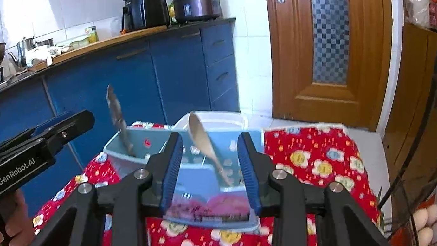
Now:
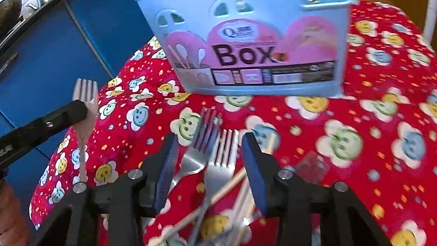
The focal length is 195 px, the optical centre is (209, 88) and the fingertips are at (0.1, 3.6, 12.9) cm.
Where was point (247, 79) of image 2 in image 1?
[184, 217]
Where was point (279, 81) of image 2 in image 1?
[206, 221]
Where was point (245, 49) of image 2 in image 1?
[181, 204]
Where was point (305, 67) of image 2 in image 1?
[225, 215]
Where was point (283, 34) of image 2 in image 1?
[208, 201]
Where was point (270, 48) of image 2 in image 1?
[199, 206]
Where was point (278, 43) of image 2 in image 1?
[204, 204]
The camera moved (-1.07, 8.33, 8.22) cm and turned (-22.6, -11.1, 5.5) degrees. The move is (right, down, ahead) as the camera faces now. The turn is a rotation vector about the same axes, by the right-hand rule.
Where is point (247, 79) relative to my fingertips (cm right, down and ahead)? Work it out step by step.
In image 1: (184, 217)
Lens distortion: too large to triangulate
Depth ≈ 18.6 cm
Right of the camera ≈ 3.8 cm
Down from the camera ≈ -0.9 cm
From the fingertips = (right, down, depth) - fingertips = (3.8, -0.9, 18.6) - (0.1, 3.6, 12.9) = (3.7, -4.5, 5.7) cm
Is that point where the fingertips would close? no
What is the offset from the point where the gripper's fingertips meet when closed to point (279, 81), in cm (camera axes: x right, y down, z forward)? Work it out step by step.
In image 1: (206, 221)
Lens distortion: too large to triangulate
Depth ≈ 17.6 cm
Right of the camera ≈ 6.6 cm
Down from the camera ≈ -0.7 cm
From the fingertips = (right, down, depth) - fingertips = (6.6, -0.7, 17.6) - (0.1, 3.6, 12.9) = (6.5, -4.3, 4.7) cm
Is that point where the fingertips would close? no
